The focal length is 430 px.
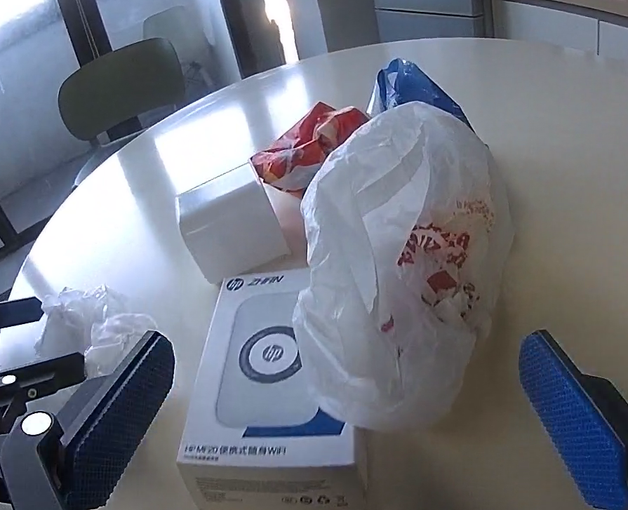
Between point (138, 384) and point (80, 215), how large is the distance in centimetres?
39.0

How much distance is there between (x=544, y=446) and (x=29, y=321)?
0.321m

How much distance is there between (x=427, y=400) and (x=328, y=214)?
2.86 inches

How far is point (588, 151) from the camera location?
0.305 metres

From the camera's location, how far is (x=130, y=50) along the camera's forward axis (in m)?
1.307

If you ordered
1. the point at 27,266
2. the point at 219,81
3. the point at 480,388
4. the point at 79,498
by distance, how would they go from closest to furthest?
the point at 79,498
the point at 480,388
the point at 27,266
the point at 219,81

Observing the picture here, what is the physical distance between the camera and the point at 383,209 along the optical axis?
0.492 ft

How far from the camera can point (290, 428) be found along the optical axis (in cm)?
15.9

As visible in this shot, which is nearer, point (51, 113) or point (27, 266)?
point (27, 266)

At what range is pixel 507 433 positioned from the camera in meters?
0.164

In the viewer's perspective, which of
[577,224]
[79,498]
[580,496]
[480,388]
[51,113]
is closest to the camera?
[79,498]

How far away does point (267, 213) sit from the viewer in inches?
10.13

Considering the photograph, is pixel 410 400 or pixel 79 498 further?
pixel 410 400

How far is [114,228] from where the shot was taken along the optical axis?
1.243 feet

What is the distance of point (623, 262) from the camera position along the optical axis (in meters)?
0.212

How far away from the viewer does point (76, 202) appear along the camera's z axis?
0.448 metres

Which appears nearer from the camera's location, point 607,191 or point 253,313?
point 253,313

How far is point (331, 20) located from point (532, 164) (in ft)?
4.987

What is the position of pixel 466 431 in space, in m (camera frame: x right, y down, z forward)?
(0.065, 0.079, 0.172)

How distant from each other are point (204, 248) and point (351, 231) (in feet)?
0.463

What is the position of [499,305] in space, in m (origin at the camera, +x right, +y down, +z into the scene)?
(0.099, 0.029, 0.219)

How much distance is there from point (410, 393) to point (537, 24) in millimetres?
1236

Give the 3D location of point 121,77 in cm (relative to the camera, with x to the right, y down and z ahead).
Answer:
(-69.0, -60.5, 132.7)
